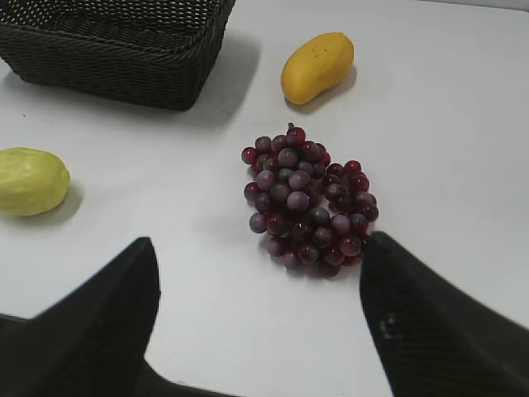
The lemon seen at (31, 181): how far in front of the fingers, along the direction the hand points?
around 26 cm

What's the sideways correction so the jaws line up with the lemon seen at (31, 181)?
left by 21 cm

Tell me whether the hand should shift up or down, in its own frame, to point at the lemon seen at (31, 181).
down

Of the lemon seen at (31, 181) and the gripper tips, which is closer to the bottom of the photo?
the gripper tips

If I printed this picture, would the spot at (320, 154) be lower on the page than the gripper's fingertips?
no

